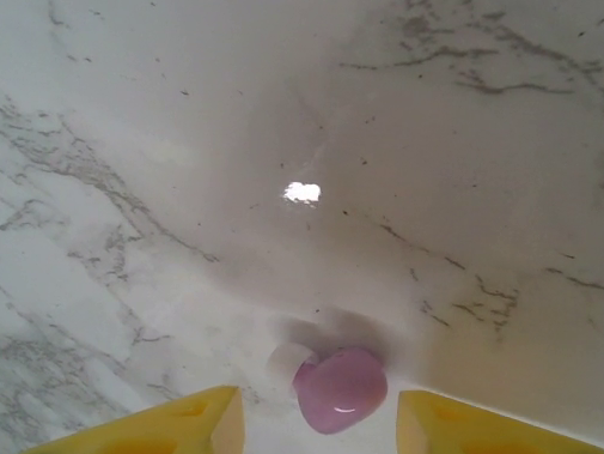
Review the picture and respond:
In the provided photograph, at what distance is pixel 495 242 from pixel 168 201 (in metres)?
0.068

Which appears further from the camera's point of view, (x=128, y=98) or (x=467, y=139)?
(x=128, y=98)

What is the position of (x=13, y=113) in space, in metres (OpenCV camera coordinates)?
(-0.068, -0.027, 0.113)

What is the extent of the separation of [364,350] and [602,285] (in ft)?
0.155

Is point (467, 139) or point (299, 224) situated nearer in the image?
point (467, 139)

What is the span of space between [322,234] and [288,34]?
36mm

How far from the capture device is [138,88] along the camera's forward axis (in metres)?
0.093

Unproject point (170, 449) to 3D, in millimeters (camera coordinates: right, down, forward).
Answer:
(-19, 33, 69)

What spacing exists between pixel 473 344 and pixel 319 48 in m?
0.060

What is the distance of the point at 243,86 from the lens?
0.270 ft

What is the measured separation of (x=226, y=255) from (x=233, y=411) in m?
0.034

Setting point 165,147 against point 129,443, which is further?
point 165,147

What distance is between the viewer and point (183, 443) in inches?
2.70

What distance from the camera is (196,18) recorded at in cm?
8.0

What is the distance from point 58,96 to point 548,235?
10.1cm

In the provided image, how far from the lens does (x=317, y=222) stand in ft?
0.294

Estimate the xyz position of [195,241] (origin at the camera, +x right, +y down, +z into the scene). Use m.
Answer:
(-0.024, 0.003, 0.107)

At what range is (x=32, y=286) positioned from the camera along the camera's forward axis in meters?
0.151

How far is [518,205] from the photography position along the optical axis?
0.233ft

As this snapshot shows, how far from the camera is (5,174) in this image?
127 millimetres

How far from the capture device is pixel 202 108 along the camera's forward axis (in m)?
0.088
